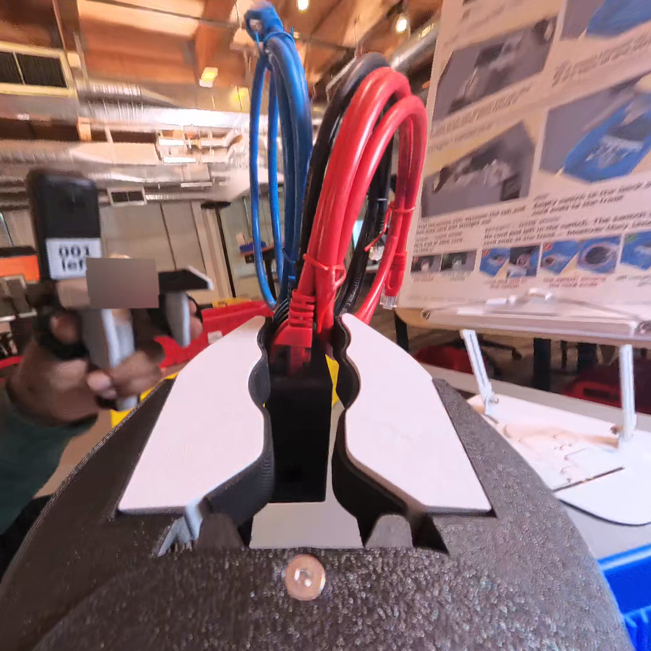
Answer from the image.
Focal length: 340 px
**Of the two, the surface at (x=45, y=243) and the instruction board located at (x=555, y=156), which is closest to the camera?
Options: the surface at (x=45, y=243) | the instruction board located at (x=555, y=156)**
the surface at (x=45, y=243)

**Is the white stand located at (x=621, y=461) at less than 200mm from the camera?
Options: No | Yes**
No

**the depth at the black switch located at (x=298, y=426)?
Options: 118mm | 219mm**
118mm

